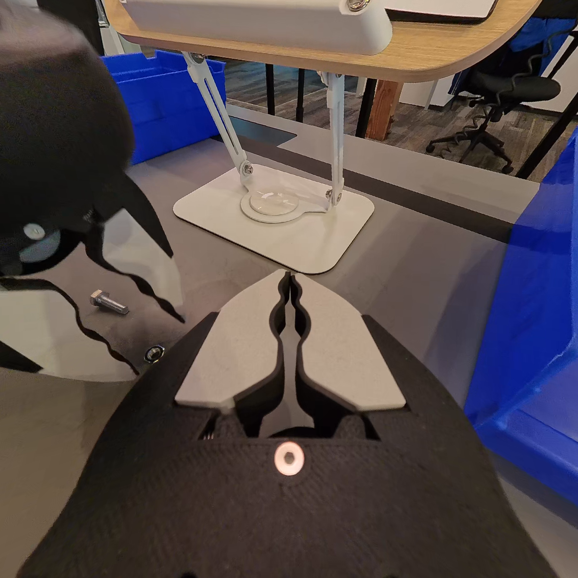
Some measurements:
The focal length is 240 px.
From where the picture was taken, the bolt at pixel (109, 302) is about 209 mm away.
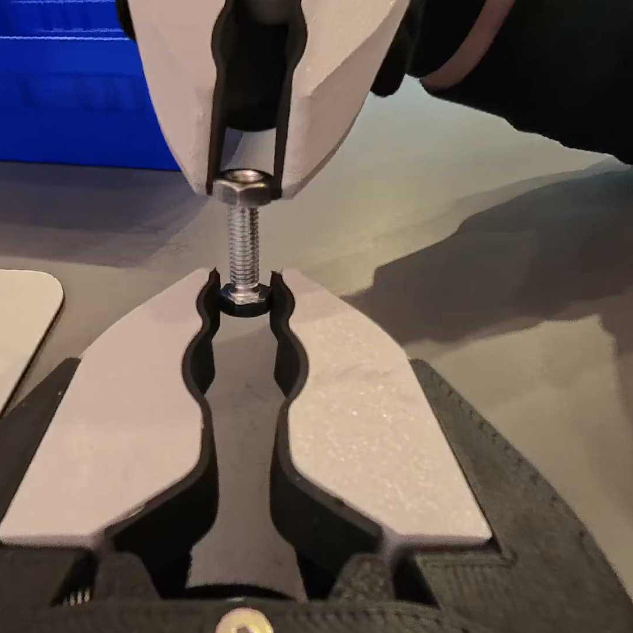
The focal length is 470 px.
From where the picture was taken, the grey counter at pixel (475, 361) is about 253 mm away.
